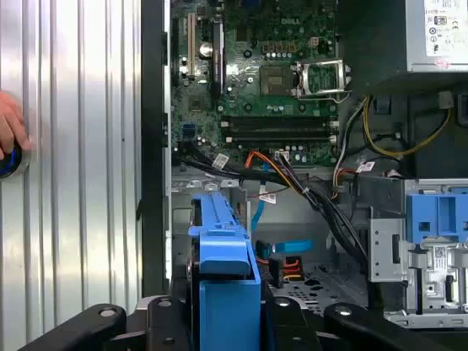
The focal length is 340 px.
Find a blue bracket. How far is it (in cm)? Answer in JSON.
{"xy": [228, 296], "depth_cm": 11.2}
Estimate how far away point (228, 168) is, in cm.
39.7
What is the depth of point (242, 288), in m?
0.113
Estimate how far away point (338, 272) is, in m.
0.462
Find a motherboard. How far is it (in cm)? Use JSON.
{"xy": [244, 112], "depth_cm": 46.4}
